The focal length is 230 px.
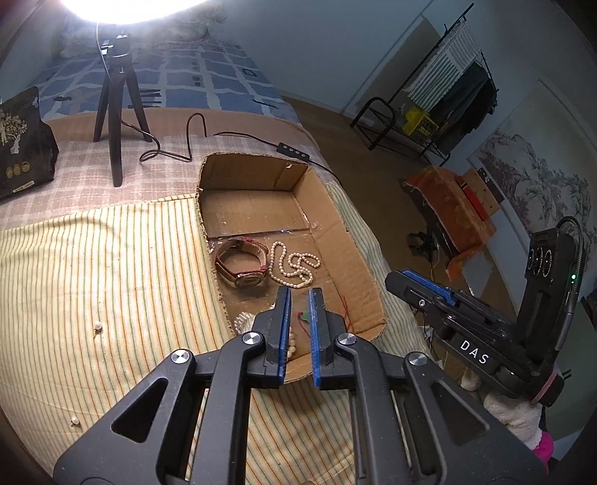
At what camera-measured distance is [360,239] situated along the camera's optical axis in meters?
0.396

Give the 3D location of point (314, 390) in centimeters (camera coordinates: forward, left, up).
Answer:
(21.9, -1.7, -17.5)

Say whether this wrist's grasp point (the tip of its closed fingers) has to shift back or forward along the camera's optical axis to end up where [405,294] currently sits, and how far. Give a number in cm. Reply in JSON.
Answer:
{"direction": "forward", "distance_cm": 3.1}

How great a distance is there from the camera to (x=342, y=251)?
30.4 centimetres

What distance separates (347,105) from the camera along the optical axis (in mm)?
1882

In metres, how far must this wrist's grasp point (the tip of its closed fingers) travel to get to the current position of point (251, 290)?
0.136

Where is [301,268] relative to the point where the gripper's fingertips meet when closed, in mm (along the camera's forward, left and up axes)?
(166, -3, -7)

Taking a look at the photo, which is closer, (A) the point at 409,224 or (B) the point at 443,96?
(A) the point at 409,224

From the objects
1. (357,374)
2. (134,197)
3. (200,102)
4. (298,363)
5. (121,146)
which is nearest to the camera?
(357,374)

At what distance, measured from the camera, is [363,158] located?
5.034 ft

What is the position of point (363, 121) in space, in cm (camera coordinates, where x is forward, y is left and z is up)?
(204.9, -64.2, 114.6)

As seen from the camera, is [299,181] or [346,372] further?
[299,181]

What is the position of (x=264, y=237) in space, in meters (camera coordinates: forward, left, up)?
(0.300, 0.045, -0.002)

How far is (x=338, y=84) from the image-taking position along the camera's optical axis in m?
1.652

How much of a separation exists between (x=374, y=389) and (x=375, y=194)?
1355 millimetres

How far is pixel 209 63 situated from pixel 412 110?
1809mm

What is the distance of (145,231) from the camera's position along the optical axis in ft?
0.745

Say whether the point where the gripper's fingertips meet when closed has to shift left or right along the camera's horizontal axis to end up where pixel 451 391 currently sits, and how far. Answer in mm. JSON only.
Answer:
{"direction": "right", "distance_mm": 46}

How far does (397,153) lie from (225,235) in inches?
88.24

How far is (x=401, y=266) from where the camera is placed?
40.65 inches

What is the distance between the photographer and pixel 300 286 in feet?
0.927

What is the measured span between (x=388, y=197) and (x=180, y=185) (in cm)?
132.5

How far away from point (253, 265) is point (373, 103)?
2.057 m

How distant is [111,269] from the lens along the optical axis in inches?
7.24

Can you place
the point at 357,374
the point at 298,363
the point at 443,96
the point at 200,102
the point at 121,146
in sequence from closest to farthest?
1. the point at 357,374
2. the point at 298,363
3. the point at 121,146
4. the point at 200,102
5. the point at 443,96

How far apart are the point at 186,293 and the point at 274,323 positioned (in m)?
0.173

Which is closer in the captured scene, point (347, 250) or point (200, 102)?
point (347, 250)
